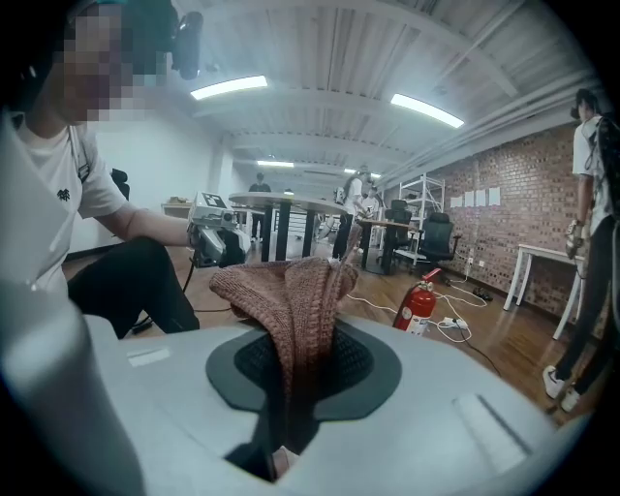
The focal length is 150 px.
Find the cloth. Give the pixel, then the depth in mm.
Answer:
[292,291], 91 mm

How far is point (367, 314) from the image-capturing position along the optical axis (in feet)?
3.031

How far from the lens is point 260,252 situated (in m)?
2.330

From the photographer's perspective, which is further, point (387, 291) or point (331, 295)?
point (387, 291)

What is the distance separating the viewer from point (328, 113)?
225.8 centimetres

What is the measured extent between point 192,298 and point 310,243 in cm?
100.1

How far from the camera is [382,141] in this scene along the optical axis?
112.25 inches

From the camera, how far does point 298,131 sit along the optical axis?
2.992 meters

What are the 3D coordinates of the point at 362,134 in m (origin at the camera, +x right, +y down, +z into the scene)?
(1.204, -2.512, 2.748)

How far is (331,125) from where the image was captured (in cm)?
263.4

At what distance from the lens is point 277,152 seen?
3755mm

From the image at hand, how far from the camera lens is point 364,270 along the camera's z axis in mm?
1922

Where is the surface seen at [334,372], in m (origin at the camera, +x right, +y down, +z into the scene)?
(0.016, 0.084, 0.077)

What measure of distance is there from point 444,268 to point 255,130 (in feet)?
16.926

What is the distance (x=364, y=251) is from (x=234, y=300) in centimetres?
219.3

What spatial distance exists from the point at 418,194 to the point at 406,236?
5.119 ft

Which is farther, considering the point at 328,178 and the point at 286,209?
the point at 328,178
